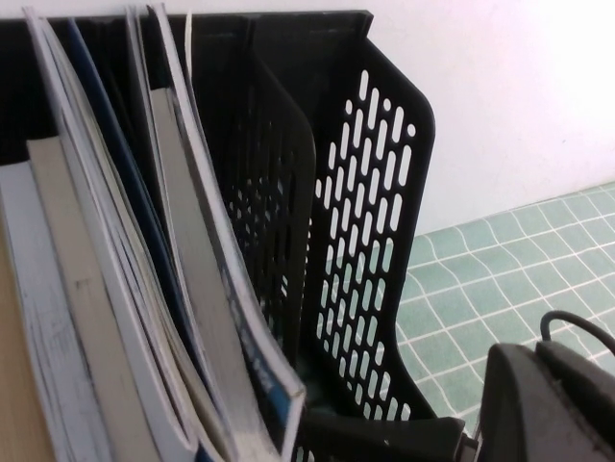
depth reading for pixel x=20, y=68 (centimetres) ... 27.3
pixel x=550, y=29 z-depth (centimetres) ... 48.8
pixel x=582, y=269 to pixel x=540, y=433 depth separation (centimetres) ... 62.5
camera-to-pixel x=133, y=385 distance (centimetres) ... 19.7
pixel x=332, y=71 depth value (centimetres) ... 38.9
